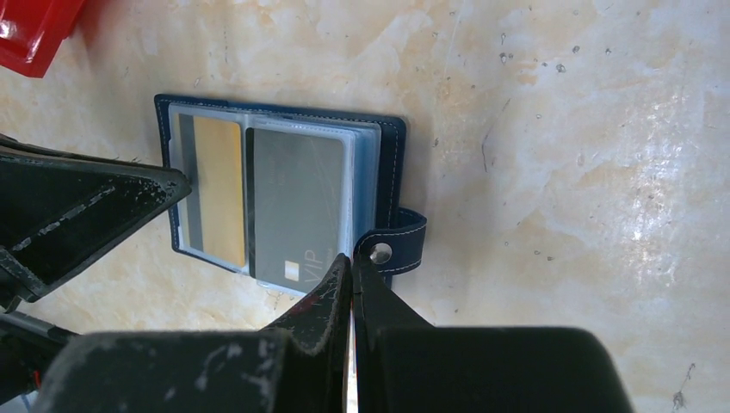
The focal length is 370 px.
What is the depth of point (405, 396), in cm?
3.0
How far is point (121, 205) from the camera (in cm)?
18.8
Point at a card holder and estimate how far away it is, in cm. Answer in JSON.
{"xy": [325, 122], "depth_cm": 17.7}
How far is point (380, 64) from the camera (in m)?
0.166
